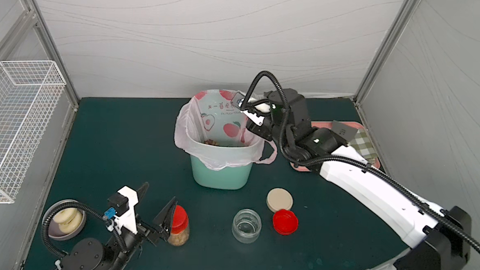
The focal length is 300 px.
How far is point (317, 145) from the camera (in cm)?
55.0
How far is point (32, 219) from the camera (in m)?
0.958
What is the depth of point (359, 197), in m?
0.509
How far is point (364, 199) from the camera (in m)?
0.503
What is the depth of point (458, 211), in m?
0.446
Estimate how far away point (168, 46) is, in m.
1.092
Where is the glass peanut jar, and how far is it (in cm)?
(247, 223), 90.4 cm
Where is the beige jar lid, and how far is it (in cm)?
(279, 198), 94.2 cm
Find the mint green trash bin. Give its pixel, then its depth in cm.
(236, 176), 93.3 cm
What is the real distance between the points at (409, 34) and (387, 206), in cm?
77.8
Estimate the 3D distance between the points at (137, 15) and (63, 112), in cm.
52.6
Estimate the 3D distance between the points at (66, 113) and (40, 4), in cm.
43.1
